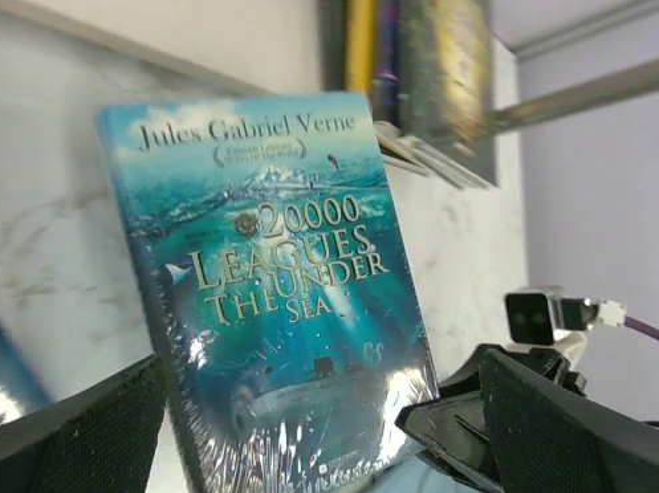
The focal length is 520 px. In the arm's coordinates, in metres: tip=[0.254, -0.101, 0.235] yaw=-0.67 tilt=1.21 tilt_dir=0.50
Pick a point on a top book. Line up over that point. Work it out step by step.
Top book: at (259, 215)
Where the gripper would land: (45, 372)
Offset right in the image ~ 0.061 m
Offset up in the image ~ 0.083 m
Image right, in the arm's axes = (cos(yaw), sin(yaw)) = (cos(-0.67), sin(-0.67)) = (0.784, -0.621)
Image up, in the arm's axes = (-sin(yaw), cos(yaw)) = (0.621, 0.784)
Move = offset right * image right + offset up * image up = 0.061 * (0.784, -0.621) + 0.083 * (0.621, 0.784) = (0.099, 0.027) m
New position = tip + move = (0.254, -0.101) + (0.099, 0.027) = (0.353, -0.074) m
Distance to move = sqrt(0.099**2 + 0.027**2) = 0.103 m
Already lined up (within 0.02 m)? 0.103 >= 0.02, so no
